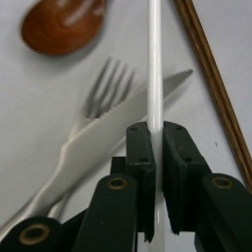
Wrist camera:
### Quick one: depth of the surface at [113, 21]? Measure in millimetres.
Roughly 185 millimetres.

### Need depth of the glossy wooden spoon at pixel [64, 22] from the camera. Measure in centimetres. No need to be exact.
The camera is 16 centimetres from the glossy wooden spoon at pixel [64, 22].

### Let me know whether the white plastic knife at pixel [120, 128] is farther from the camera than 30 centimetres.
no

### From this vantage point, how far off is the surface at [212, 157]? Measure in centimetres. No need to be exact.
I'd estimate 17 centimetres.

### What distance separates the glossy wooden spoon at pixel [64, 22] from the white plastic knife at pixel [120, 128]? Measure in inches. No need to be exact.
Close to 3 inches.

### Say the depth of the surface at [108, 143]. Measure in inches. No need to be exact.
Approximately 6 inches.

